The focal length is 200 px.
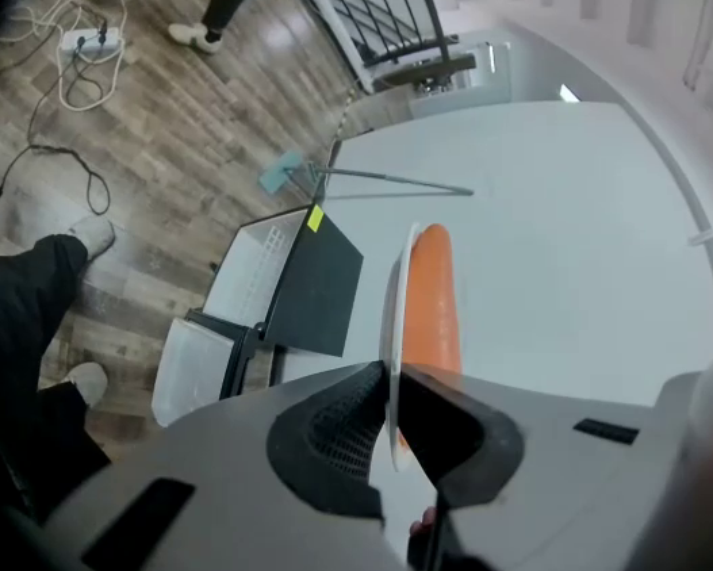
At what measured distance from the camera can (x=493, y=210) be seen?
26.10 inches

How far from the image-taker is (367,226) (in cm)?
93.4

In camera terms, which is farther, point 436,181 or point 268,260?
point 436,181

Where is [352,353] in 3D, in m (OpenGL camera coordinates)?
(-0.018, -0.258, -0.761)

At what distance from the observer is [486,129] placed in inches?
30.62

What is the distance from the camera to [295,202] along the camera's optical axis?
3.639 ft

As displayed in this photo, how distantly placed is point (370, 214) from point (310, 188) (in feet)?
1.684

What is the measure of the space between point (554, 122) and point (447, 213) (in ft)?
2.941

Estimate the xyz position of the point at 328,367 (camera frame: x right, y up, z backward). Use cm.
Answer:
(-11.5, -32.1, -78.8)

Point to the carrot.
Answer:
(430, 299)

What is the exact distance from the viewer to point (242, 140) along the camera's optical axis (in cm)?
78.9

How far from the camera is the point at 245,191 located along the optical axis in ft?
2.774

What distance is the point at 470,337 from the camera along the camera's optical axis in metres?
0.595

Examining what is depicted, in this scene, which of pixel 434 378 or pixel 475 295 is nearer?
pixel 434 378

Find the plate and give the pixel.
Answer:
(391, 313)

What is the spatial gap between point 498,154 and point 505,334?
2.708 feet

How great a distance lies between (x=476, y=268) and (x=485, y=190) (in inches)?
14.56

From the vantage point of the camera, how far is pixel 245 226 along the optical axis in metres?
0.781

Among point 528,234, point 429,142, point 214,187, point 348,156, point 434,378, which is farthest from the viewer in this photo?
point 348,156
